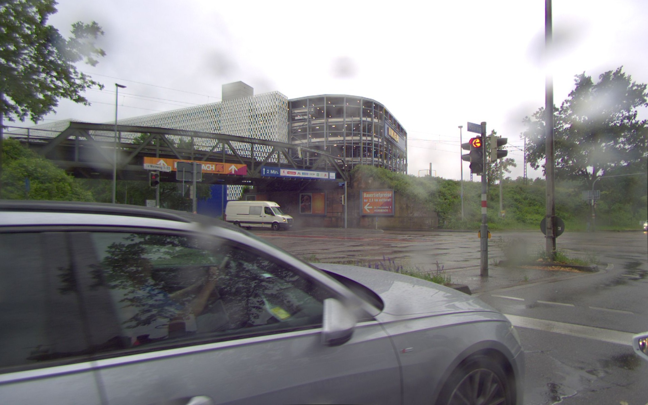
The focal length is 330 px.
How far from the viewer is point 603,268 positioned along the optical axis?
28.1ft

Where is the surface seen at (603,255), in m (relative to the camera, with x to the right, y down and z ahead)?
(9.27, 1.62, 11.13)

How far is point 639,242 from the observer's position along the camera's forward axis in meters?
15.7

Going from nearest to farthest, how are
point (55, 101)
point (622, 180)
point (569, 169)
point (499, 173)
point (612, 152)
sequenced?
point (55, 101), point (499, 173), point (622, 180), point (612, 152), point (569, 169)

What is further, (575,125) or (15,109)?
(575,125)

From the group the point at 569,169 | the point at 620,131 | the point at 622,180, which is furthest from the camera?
the point at 569,169

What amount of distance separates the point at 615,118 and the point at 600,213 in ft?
46.4

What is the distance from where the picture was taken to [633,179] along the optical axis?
139 feet

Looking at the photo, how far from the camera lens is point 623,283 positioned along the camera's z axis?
685 centimetres

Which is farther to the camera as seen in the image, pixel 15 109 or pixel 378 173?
pixel 378 173

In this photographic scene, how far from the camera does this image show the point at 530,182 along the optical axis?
57345mm

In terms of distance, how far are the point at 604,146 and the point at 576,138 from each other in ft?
11.4

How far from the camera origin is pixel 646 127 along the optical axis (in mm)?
45455

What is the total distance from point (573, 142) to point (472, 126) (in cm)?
5088

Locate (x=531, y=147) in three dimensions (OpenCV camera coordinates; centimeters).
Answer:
(3267, -875, 5292)

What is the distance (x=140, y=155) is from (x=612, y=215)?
70814 millimetres

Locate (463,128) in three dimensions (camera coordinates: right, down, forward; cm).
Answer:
(318, -172, 773)

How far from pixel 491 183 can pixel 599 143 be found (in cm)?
2136

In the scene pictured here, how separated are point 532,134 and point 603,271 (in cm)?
5269

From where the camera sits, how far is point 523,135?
5380cm

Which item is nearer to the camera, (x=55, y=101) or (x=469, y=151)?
(x=469, y=151)

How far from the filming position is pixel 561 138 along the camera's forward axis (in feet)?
155

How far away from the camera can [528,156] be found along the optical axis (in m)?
52.3
